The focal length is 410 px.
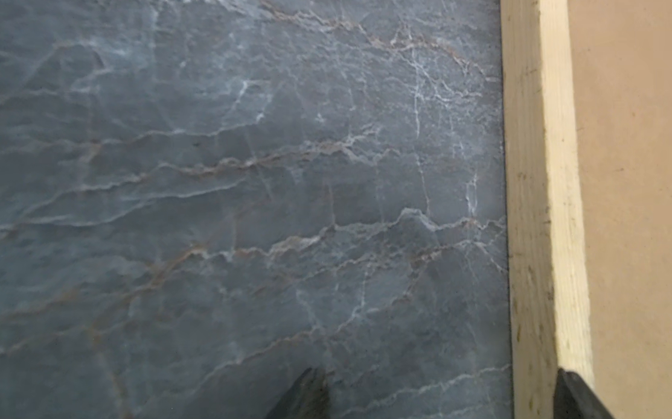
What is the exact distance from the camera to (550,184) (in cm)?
10.9

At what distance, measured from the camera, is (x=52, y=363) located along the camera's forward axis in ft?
0.321

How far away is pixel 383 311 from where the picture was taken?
0.373ft

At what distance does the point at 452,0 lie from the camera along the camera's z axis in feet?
0.424

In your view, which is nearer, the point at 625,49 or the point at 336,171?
the point at 336,171

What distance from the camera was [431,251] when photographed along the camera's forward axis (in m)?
0.119

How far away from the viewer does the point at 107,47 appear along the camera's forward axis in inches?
4.11

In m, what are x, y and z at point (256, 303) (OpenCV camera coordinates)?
(-0.017, 0.020, 0.107)

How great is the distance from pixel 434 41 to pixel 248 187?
72 mm

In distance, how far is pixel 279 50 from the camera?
0.373 ft

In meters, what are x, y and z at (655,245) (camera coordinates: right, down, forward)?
(0.117, 0.014, 0.129)

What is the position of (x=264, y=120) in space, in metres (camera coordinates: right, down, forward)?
(-0.018, -0.022, 0.111)

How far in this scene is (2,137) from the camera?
9.9cm

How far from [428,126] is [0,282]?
101 mm

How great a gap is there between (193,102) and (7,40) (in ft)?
0.117

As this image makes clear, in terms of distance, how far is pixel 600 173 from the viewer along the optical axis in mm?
127

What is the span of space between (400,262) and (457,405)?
0.041 m

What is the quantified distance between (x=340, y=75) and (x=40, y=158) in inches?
2.68

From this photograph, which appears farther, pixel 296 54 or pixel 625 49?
pixel 625 49

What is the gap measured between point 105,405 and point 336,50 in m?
0.093

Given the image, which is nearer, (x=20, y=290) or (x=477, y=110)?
(x=20, y=290)
